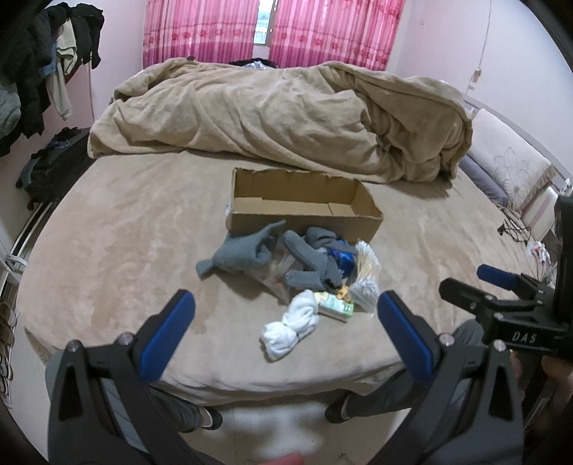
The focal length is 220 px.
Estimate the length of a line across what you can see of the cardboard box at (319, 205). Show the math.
Real size ≈ 27.4 cm
Edge pixels: (232, 200), (380, 210)
Apparent size = √((380 - 232)² + (210 - 200)²) = 148 px
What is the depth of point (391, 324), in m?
0.09
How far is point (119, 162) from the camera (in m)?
0.45
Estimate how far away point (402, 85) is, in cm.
39.2
